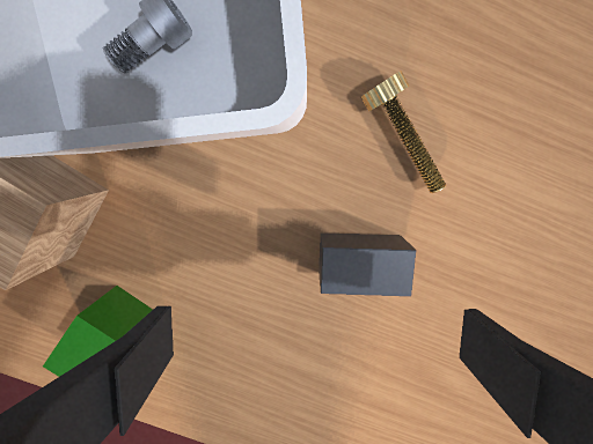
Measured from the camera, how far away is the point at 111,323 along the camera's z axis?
0.198 meters

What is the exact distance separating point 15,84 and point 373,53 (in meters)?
0.185

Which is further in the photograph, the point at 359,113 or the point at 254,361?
the point at 254,361

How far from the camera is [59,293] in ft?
0.751

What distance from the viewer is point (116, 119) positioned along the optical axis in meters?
0.199

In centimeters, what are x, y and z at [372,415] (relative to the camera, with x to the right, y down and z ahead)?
(5.4, 13.9, 24.4)

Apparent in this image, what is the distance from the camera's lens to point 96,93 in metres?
0.196

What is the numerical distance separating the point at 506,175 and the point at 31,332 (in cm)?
32.8

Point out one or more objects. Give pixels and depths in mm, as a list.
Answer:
- cube [42,215]: 163 mm
- bolt [404,127]: 183 mm
- bin [167,82]: 193 mm
- block [366,265]: 185 mm

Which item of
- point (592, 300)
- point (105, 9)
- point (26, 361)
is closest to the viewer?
point (105, 9)

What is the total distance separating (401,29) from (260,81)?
0.082 m

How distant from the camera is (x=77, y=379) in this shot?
80 millimetres

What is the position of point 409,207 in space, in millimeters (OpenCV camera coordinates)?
(69, -9, 209)

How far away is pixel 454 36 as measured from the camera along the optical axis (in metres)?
0.187

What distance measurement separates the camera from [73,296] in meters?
0.229

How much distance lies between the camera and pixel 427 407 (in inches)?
9.50

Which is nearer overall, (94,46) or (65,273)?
(94,46)

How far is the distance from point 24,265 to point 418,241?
21.9cm
